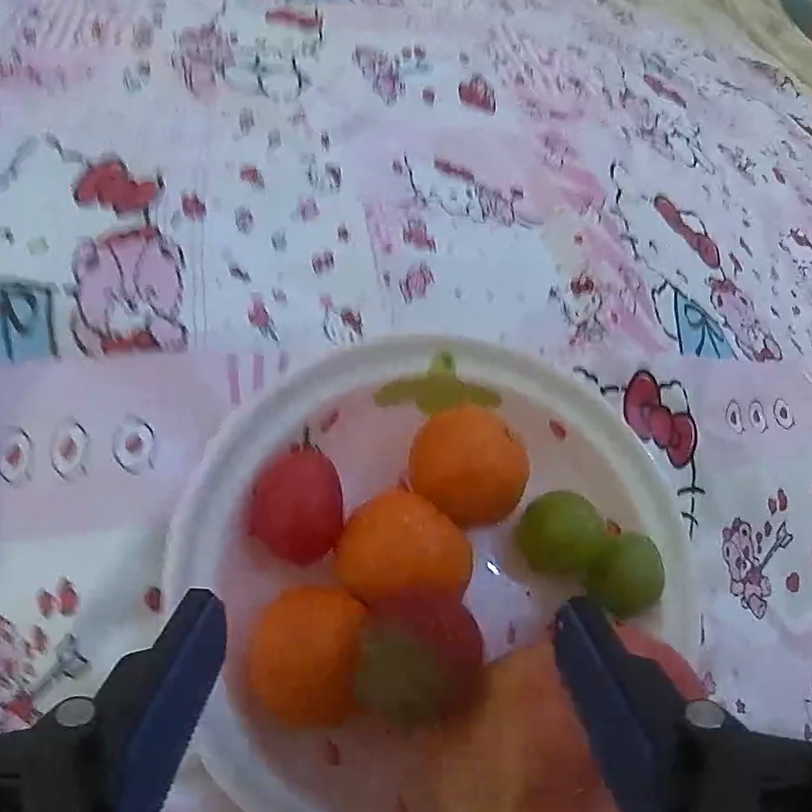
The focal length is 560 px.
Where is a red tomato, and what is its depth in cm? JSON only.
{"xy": [296, 497], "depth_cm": 16.7}
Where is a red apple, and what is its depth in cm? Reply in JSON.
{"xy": [530, 781], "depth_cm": 11.1}
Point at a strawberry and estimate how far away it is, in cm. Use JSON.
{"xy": [417, 655], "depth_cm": 12.4}
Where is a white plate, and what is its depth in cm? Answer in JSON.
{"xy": [196, 529], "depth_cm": 15.7}
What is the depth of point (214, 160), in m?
0.219
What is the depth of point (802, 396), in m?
0.264
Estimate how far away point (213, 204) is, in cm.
21.0
